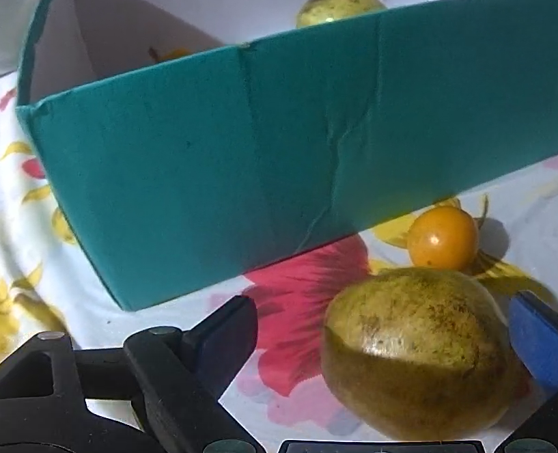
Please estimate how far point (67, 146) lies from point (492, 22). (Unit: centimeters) about 16.3 cm
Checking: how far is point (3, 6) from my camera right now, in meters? about 0.372 m
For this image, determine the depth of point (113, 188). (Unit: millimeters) about 175 mm
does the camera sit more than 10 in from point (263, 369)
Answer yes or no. no
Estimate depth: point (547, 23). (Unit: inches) about 7.2 in
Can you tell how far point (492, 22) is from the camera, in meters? about 0.175 m
